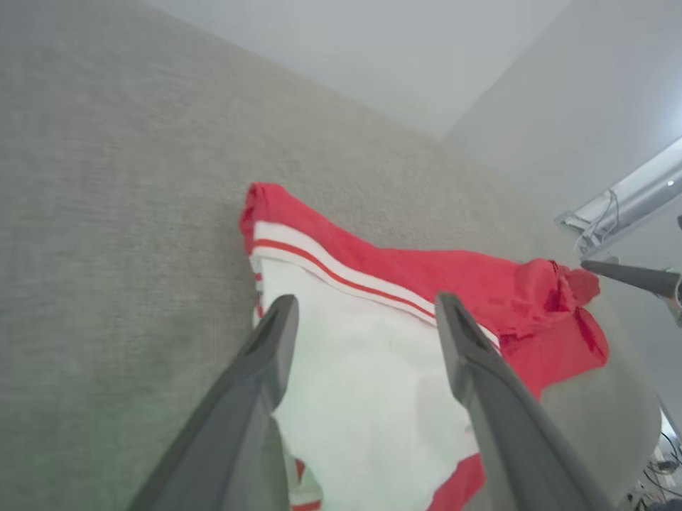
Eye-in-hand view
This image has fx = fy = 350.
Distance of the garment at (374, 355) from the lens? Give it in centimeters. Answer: 19.1 cm.
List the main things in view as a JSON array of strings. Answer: ["red and white garment", "gripper fingers", "grey surface", "second dark pointed tool at the right edge", "cables", "pale wall"]
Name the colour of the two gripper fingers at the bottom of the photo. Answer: Dark grey
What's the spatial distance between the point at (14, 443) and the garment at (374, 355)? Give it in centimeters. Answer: 14.5 cm.
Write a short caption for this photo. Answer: Gripper above a partly folded garment
